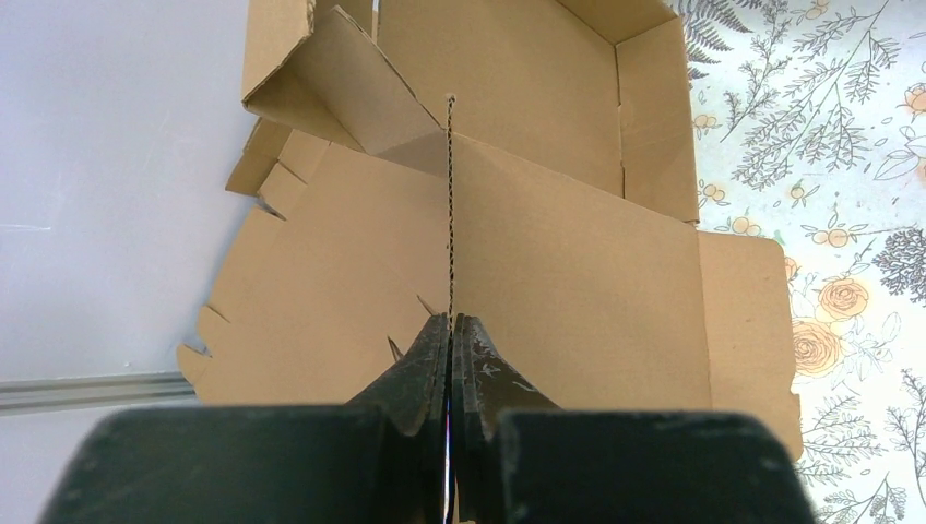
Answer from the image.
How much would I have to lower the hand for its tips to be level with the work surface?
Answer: 27.8 cm
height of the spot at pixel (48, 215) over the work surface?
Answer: 20.2 cm
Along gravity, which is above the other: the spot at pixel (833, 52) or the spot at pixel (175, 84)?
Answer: The spot at pixel (175, 84)
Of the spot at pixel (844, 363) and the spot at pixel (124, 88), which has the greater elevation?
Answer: The spot at pixel (124, 88)
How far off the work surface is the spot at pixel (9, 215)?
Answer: 23.1 cm
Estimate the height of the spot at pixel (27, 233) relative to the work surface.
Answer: 21.2 cm
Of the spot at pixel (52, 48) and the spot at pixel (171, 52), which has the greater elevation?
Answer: The spot at pixel (52, 48)
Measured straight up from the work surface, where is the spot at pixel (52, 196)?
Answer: 20.5 cm
